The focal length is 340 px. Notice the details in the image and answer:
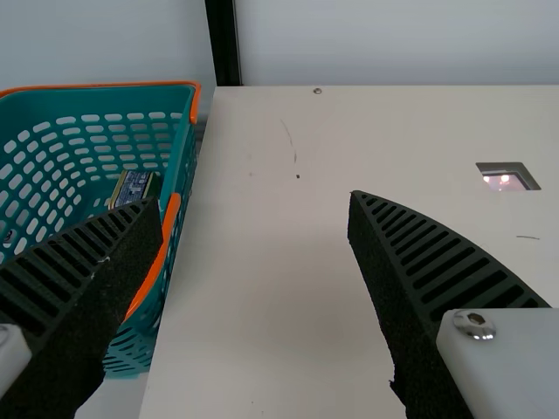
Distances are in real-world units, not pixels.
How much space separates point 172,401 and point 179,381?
1.5 centimetres

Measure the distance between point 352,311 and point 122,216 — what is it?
0.249 m

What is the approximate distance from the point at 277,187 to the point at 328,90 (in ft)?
0.766

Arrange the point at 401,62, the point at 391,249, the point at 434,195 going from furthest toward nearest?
1. the point at 401,62
2. the point at 434,195
3. the point at 391,249

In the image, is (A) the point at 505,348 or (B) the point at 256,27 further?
(B) the point at 256,27

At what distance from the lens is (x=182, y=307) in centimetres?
31.0

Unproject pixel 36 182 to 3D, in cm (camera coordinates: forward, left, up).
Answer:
(47.5, 34.2, 3.1)

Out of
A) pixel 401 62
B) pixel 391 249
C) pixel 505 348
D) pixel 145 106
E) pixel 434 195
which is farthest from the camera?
pixel 401 62

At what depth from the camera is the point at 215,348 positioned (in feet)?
0.940

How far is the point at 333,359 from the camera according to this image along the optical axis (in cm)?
28.3

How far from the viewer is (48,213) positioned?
487 millimetres

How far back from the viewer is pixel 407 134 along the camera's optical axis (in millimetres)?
487

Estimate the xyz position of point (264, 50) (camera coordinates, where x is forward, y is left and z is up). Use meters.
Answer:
(0.575, 0.026, 0.260)

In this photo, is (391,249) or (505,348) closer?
(505,348)

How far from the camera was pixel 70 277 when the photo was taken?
88 millimetres

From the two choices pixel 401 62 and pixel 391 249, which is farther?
pixel 401 62

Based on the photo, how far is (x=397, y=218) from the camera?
0.108 m

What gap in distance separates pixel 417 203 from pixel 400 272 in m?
0.342

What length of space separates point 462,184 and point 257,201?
0.257 m

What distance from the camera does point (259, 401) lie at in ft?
0.856

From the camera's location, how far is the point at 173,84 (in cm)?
47.5

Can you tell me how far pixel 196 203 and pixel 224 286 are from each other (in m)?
0.115

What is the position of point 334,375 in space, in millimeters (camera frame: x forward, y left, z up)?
(274, -44, -139)
